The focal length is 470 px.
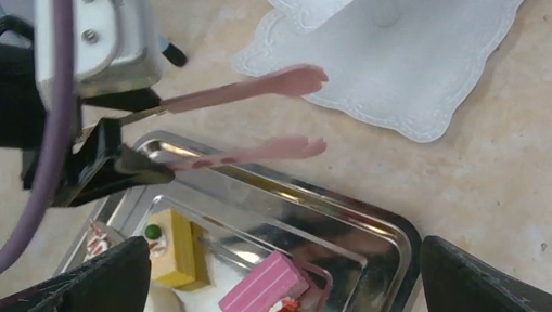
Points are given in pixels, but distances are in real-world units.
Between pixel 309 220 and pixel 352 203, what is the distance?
0.141 ft

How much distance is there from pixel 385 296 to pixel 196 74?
0.346 metres

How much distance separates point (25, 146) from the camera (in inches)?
10.11

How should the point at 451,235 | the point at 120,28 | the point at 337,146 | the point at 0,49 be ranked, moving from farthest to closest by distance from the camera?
the point at 337,146
the point at 451,235
the point at 0,49
the point at 120,28

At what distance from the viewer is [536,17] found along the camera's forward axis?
404 millimetres

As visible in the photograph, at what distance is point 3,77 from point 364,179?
0.274m

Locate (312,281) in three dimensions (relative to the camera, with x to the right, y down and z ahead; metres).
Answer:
(0.030, 0.103, 0.378)

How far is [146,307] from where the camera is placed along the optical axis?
0.401 m

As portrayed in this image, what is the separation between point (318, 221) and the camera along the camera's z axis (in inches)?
15.78

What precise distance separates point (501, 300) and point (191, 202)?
1.331 ft

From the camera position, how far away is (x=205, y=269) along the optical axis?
1.415ft

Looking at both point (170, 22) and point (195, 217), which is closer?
point (195, 217)

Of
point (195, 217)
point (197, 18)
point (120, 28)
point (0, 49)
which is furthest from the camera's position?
point (197, 18)

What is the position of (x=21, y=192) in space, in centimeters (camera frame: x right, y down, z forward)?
(-32.4, 4.7, 60.8)

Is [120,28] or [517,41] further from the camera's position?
[517,41]

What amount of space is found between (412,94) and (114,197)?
32.9cm

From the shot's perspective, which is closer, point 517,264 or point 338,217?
point 517,264

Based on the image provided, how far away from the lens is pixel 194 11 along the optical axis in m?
0.625

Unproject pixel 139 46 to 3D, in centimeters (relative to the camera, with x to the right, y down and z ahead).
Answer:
(-5.7, -4.5, 20.0)

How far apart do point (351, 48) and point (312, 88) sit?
0.469 feet

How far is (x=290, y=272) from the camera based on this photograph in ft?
1.184

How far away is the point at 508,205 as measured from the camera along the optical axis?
34.0cm

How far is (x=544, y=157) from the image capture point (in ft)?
1.131
